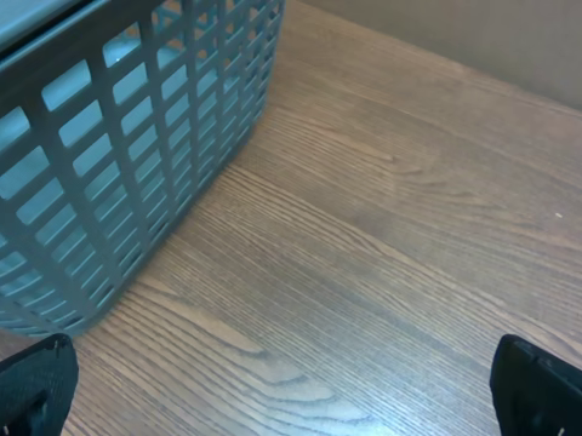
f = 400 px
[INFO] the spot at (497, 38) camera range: 585 millimetres.
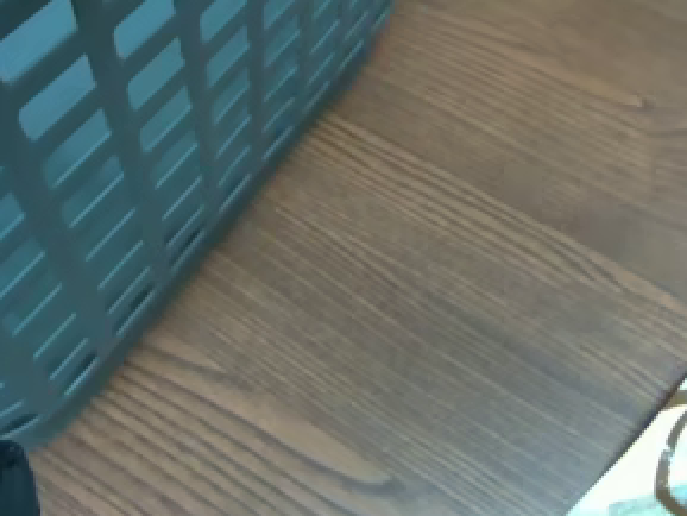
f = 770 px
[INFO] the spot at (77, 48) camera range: 206 millimetres.
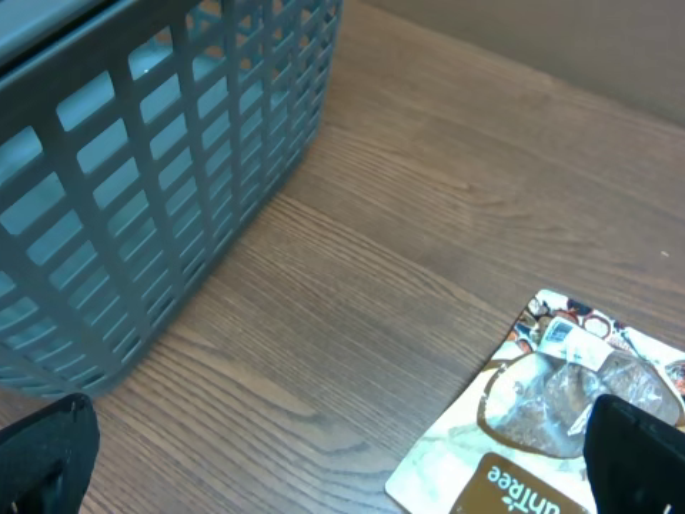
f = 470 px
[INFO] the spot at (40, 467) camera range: 75 millimetres.
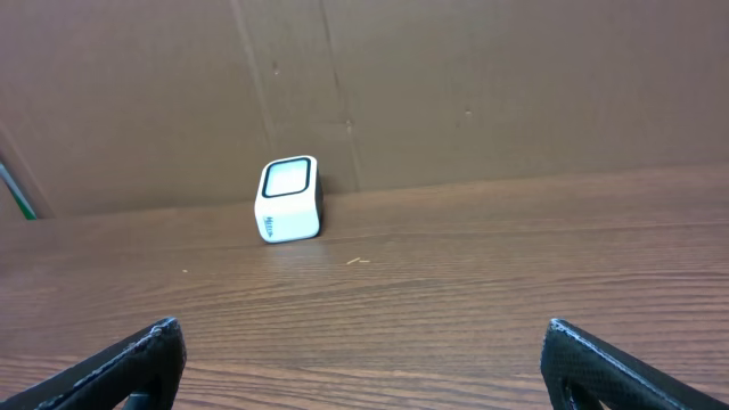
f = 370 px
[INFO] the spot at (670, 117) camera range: 508 millimetres.
